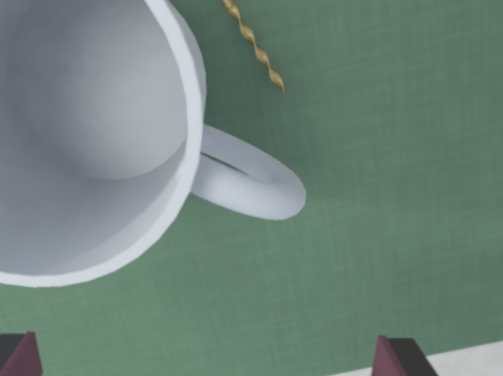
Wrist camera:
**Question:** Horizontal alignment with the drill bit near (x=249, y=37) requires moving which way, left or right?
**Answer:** right

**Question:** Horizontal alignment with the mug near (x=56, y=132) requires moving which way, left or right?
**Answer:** left

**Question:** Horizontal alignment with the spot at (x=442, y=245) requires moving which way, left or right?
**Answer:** right

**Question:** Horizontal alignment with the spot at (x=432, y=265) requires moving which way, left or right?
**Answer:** right

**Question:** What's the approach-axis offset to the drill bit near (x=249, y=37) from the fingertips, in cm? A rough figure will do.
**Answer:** 9

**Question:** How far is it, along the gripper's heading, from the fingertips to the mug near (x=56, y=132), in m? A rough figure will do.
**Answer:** 0.08

